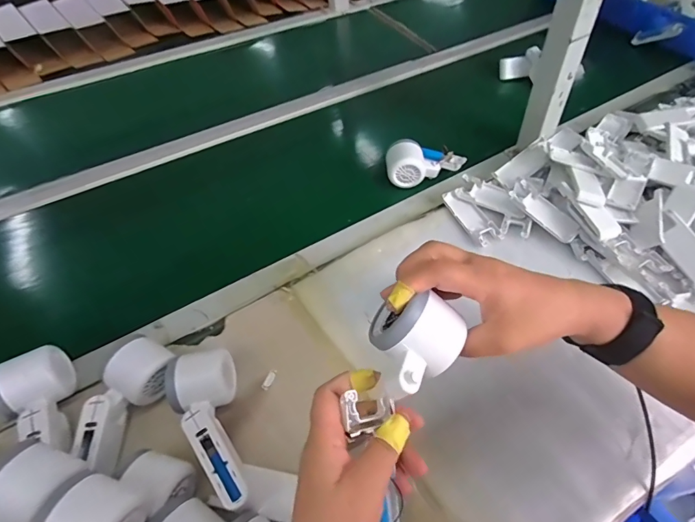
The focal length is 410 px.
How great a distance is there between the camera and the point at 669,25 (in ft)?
2.54

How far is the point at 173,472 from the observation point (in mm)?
372

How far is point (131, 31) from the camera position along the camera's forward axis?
36.38 inches

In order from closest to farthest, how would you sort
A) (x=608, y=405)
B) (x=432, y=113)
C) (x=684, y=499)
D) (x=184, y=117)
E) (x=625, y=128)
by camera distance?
(x=608, y=405)
(x=684, y=499)
(x=625, y=128)
(x=432, y=113)
(x=184, y=117)

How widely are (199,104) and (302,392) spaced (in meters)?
1.33

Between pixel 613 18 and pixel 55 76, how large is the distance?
1175 mm

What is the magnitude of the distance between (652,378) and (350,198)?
756 mm

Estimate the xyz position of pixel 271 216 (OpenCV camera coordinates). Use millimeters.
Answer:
(-174, -105, 979)

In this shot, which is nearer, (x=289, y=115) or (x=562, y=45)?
(x=562, y=45)

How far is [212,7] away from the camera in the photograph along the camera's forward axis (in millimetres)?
952

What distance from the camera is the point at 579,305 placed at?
11.08 inches

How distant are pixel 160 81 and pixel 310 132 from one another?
2.604 feet

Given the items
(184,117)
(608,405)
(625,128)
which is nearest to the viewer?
(608,405)

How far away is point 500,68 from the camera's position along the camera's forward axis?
2.579 ft

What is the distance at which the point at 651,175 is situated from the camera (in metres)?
0.54

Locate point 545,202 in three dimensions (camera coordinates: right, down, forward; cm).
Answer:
(28.0, -8.2, 55.0)

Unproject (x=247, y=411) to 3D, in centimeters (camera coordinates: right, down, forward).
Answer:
(-10.2, 15.6, 43.6)

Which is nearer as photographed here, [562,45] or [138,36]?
[562,45]

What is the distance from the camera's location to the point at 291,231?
0.99 m

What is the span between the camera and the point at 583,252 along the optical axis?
1.692 feet

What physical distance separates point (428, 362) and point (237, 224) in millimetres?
754

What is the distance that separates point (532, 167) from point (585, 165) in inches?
2.97

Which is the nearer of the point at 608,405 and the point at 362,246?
the point at 608,405
